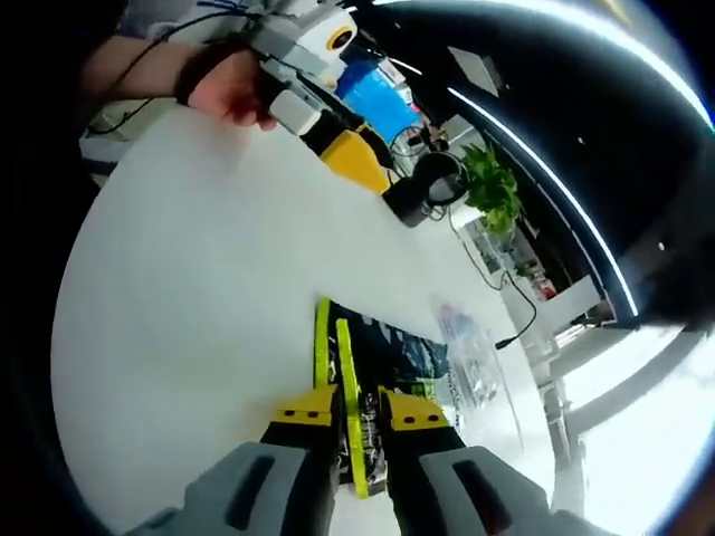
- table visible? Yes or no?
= yes
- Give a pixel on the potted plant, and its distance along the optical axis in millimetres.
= (492, 184), 683mm
